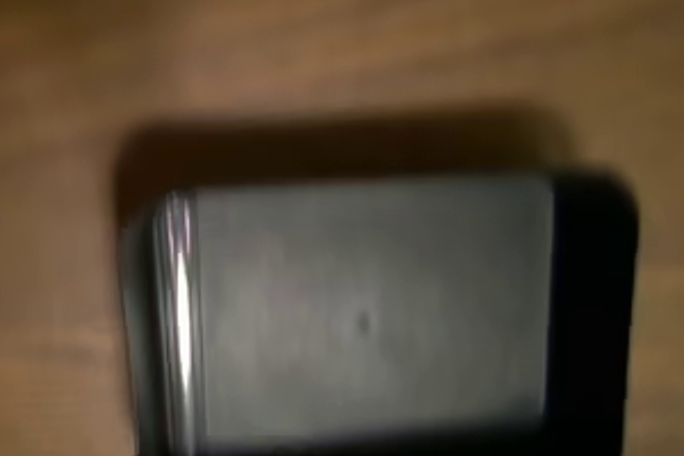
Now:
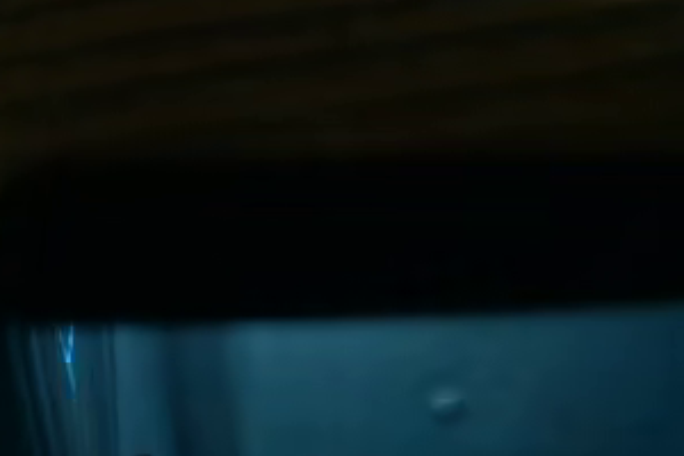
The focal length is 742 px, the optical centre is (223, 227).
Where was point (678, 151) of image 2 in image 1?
[422, 175]
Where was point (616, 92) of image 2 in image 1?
[388, 152]
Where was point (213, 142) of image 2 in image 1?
[233, 180]
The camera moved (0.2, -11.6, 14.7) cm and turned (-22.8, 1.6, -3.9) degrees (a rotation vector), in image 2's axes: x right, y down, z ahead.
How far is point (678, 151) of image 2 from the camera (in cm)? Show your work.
Same point in image 1: (422, 175)
Lens distortion: small
With the camera's turn undone = (422, 175) rotated by (22.8, -1.6, 3.9) degrees = (435, -131)
Parallax in y = -131 − 151 = -282 px
Pixels from centre = -131 − 227 = -358 px
Depth = (focal length × move down − pixels from centre × move ahead) / parallax = (742 × (-11.6) − (-358) × 14.7) / (-282) = (-8607.2 − (-5262.6)) / (-282) = -3344.6 / (-282) = 11.9 cm
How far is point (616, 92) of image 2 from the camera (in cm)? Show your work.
Same point in image 1: (388, 152)
Lens distortion: small
With the camera's turn undone = (388, 152) rotated by (22.8, -1.6, 3.9) degrees = (402, -162)
Parallax in y = -162 − 92 = -254 px
Pixels from centre = -162 − 227 = -389 px
Depth = (focal length × move down − pixels from centre × move ahead) / parallax = (742 × (-11.6) − (-389) × 14.7) / (-254) = (-8607.2 − (-5718.3)) / (-254) = -2888.9 / (-254) = 11.4 cm
